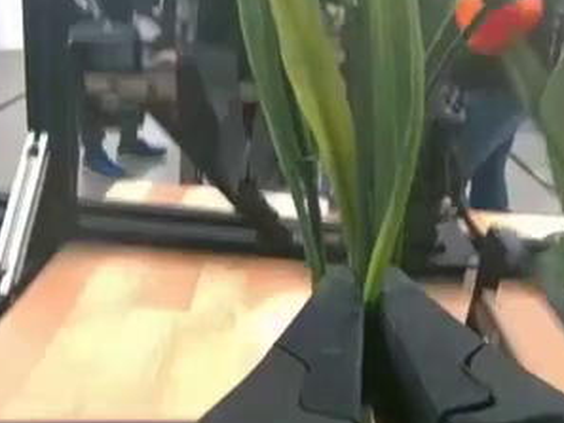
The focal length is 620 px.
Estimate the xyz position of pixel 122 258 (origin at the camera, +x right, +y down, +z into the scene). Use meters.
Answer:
(-0.150, 0.044, 0.589)

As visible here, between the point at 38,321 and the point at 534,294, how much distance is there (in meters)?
0.372

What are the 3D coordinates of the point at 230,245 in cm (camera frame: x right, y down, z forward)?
(-5.0, 3.3, 61.1)

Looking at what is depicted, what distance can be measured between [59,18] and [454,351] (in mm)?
541

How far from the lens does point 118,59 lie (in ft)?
1.029

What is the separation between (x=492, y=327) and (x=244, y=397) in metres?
0.220

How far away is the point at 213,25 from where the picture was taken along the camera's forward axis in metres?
0.298

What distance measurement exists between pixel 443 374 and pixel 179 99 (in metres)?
0.266

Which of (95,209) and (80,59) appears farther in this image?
(95,209)

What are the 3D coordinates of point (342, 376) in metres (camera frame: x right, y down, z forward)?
(0.007, 0.018, 0.067)

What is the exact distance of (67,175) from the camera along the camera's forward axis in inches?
23.50

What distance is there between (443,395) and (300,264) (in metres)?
0.538

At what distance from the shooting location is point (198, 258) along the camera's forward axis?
60.0 centimetres

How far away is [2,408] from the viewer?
39.1 cm

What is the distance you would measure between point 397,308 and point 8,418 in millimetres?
367

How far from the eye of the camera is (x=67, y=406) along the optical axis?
39.6cm

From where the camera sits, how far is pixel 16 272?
528 mm

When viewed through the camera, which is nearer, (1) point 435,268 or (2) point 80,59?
(2) point 80,59

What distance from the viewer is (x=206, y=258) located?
60.1cm

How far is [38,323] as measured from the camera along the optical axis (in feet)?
1.575
